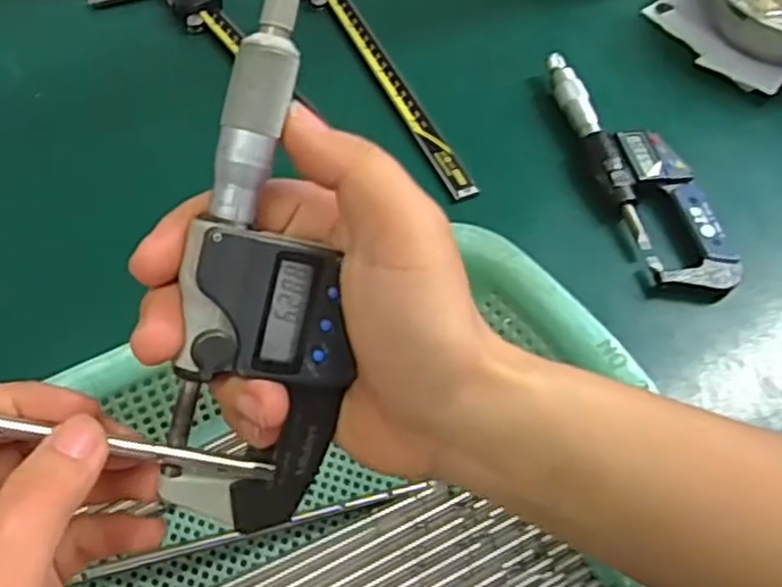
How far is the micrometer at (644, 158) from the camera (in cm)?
44.3
